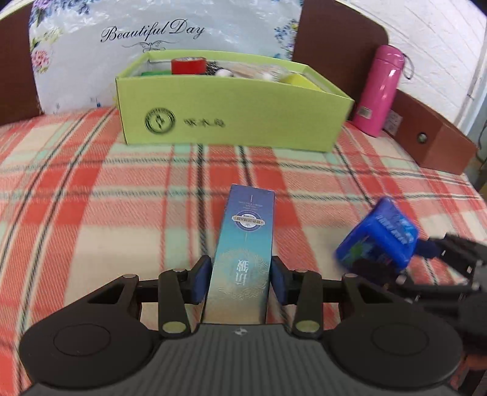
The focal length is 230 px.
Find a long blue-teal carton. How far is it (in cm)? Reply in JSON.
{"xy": [245, 243], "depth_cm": 13.8}
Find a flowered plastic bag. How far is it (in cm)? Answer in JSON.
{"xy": [164, 30], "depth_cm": 26.3}
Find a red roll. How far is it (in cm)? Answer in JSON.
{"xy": [189, 65], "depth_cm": 23.7}
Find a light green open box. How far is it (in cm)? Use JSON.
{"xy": [231, 112], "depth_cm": 23.7}
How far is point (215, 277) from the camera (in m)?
0.12
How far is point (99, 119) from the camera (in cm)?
28.3
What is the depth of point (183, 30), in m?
0.27
